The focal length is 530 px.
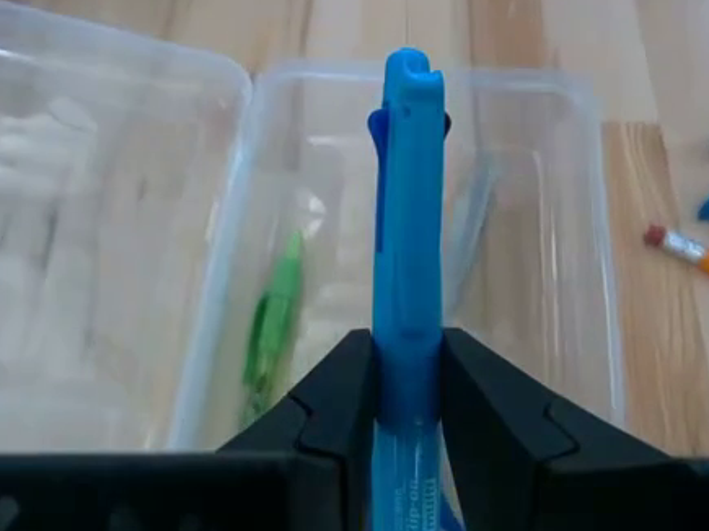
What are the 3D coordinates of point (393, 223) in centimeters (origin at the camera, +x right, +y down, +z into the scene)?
(0.7, -0.7, 9.3)

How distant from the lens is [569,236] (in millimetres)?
206

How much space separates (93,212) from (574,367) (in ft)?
0.660

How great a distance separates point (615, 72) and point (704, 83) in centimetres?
3.9

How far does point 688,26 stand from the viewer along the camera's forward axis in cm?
24.2

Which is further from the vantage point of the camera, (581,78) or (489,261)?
(581,78)

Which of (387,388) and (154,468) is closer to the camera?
(154,468)

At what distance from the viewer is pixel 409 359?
9.3 centimetres

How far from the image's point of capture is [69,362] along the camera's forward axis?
19.9 cm

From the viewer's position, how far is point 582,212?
0.687 ft

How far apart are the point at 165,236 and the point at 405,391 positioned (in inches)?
6.08

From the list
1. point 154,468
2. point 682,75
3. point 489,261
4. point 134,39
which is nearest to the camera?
point 154,468

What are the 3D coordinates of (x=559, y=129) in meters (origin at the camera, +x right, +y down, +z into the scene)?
(0.088, -0.059, 0.225)

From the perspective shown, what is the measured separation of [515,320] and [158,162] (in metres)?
0.164

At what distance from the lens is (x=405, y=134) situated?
91 mm

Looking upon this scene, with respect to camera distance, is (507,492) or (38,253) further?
(38,253)

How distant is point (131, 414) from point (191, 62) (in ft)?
0.536

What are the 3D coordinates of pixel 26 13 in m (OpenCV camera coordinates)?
(-0.170, -0.130, 0.273)

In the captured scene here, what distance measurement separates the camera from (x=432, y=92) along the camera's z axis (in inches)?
3.57

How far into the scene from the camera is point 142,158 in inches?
9.16

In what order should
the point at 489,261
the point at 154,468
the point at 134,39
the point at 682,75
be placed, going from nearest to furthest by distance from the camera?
the point at 154,468 < the point at 489,261 < the point at 682,75 < the point at 134,39

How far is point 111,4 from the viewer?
0.891 ft

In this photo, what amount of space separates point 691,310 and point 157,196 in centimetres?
21.6
